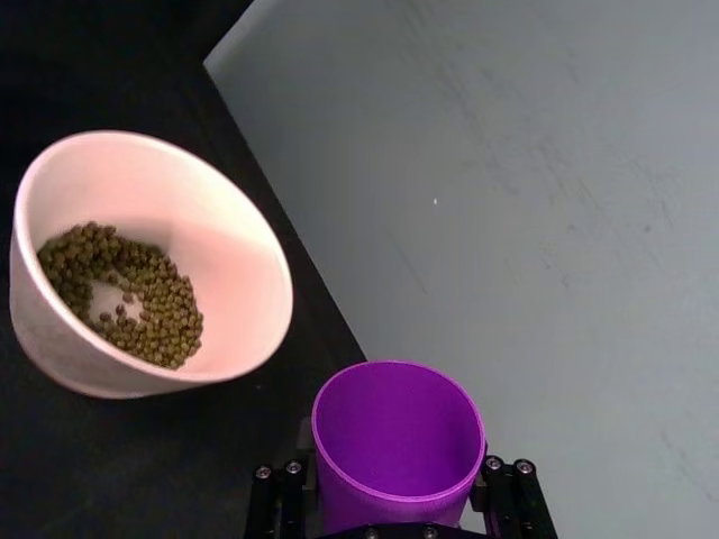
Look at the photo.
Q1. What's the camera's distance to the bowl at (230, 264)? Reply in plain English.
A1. That's 270 millimetres.

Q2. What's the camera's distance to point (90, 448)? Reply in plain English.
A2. That's 205 millimetres.

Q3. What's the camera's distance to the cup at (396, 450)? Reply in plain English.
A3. That's 164 millimetres.

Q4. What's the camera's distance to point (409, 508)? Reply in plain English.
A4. That's 116 millimetres.

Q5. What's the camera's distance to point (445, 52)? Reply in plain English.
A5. That's 617 millimetres.

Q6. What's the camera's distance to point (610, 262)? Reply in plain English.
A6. That's 560 millimetres.

